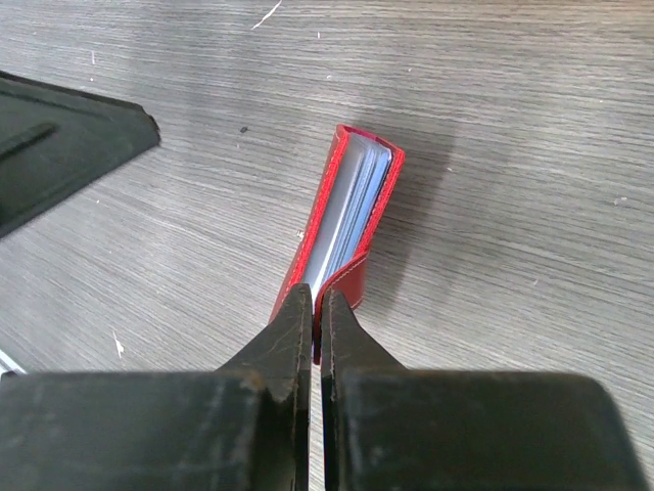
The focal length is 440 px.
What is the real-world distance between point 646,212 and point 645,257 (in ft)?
0.060

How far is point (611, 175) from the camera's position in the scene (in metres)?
0.181

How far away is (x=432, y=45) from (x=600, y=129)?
0.086 metres

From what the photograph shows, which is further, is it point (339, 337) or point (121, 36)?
point (121, 36)

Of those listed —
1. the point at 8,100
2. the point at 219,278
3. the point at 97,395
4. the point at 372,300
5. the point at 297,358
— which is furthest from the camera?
the point at 219,278

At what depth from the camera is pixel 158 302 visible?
0.347 meters

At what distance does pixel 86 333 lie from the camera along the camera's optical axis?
40.8 centimetres

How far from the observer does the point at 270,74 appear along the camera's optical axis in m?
0.270

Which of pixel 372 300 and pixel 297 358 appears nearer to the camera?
pixel 297 358

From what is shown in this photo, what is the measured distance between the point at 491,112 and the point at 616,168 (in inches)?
2.28

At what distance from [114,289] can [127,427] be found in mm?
384

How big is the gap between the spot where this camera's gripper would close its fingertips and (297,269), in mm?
44

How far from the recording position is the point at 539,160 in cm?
19.5

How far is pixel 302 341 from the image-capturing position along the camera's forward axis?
95 millimetres

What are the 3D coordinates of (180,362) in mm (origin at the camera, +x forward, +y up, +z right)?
(339, -90, -113)

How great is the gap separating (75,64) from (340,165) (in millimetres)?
329

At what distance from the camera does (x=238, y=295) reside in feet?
0.985

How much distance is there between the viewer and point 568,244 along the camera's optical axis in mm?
192

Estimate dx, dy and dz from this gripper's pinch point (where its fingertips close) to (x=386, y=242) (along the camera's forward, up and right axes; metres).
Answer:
(0.088, 0.019, 0.035)

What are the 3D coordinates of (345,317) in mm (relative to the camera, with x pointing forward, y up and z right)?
(111, -18, 5)

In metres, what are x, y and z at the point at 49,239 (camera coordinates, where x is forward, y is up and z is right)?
(0.429, 0.005, -0.271)

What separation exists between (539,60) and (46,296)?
1.543 feet

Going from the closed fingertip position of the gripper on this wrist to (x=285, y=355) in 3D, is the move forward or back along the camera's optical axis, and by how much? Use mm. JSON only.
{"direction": "back", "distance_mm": 64}

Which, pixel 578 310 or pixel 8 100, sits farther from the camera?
pixel 578 310

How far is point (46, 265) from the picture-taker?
437 mm

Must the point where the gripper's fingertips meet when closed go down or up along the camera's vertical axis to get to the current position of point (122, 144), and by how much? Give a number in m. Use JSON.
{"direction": "up", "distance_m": 0.056}

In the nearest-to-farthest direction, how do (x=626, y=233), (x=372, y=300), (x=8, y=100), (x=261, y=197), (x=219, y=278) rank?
1. (x=8, y=100)
2. (x=626, y=233)
3. (x=372, y=300)
4. (x=261, y=197)
5. (x=219, y=278)
